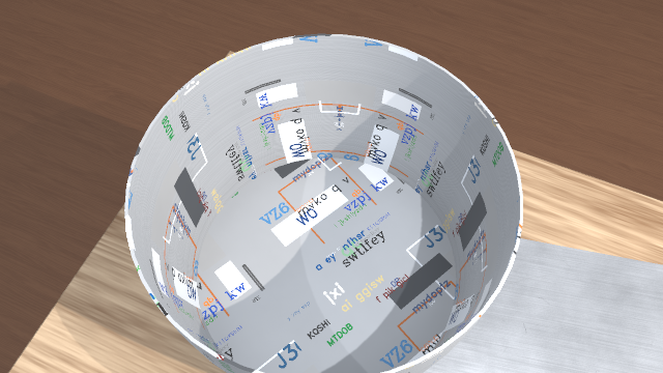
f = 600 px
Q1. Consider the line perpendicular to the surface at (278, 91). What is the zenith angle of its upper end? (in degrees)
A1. 86°.

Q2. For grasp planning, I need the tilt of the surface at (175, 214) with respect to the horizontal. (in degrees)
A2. 84°.

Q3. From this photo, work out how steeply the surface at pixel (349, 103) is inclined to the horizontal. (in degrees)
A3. 85°.

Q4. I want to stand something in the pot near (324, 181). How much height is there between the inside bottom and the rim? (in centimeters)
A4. 15.1 centimetres.

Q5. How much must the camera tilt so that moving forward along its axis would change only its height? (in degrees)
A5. 29°.

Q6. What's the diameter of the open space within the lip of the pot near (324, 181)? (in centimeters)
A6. 25.4 centimetres.

